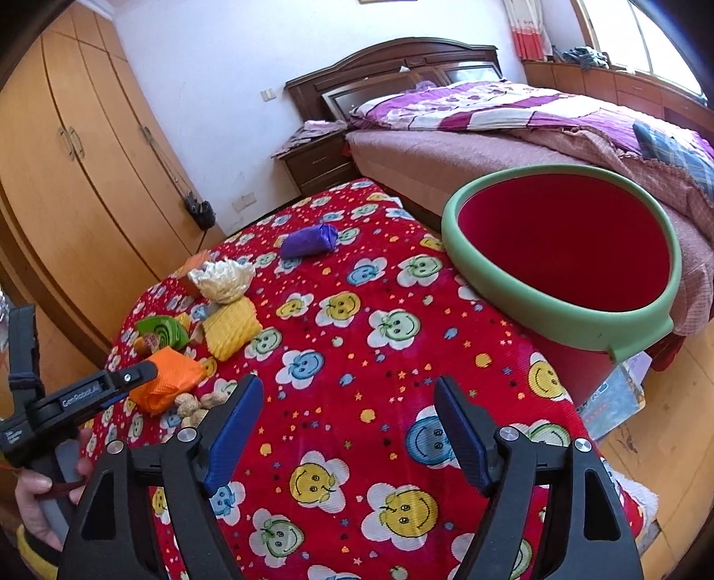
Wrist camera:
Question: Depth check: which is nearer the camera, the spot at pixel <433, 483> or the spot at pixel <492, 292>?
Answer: spot at pixel <433, 483>

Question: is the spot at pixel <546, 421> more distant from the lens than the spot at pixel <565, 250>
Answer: No.

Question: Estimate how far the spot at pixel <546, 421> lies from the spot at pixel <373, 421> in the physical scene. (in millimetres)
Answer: 96

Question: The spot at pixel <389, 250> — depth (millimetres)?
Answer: 252

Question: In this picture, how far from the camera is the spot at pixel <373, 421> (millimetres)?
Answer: 146

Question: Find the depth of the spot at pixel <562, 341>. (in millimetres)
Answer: 134

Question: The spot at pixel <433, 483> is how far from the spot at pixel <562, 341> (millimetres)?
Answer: 115

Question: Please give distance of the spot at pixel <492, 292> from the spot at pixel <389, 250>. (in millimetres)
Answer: 113

